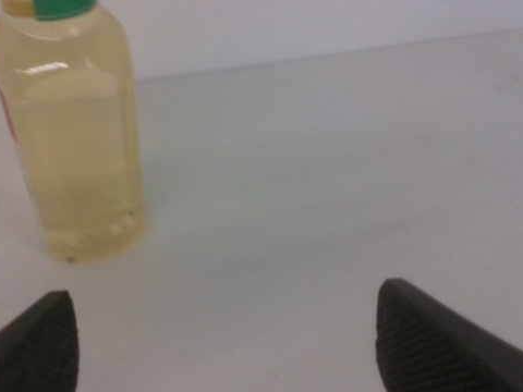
the bottle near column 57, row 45 distance along gripper axis: 123 mm
in-plane offset from the gripper axis to the bottle: 71 mm left / 56 mm up
